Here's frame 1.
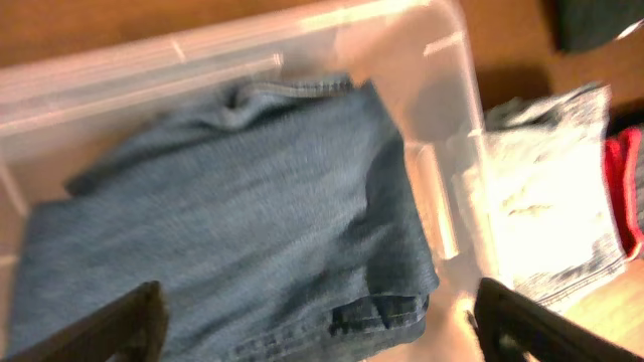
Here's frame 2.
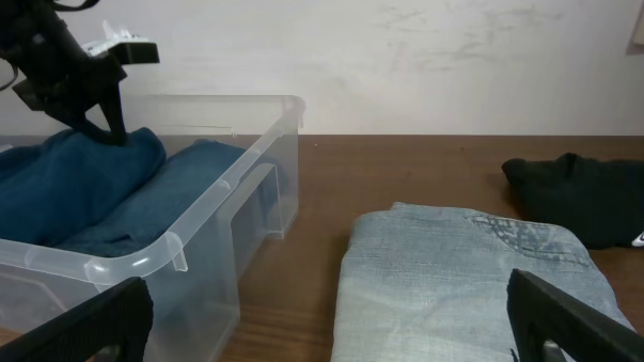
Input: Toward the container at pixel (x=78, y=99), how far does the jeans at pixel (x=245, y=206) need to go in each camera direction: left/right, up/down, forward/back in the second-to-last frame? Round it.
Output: Left 0.09 metres, up 0.07 metres, back 0.03 metres
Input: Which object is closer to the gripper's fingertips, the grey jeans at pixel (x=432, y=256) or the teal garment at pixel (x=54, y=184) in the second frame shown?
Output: The grey jeans
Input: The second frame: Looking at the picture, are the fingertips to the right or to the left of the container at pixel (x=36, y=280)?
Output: Right
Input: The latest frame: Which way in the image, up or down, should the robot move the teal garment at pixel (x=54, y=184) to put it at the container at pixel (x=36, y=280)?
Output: Down
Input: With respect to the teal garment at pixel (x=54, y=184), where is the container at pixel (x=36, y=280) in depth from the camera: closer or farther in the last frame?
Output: Closer
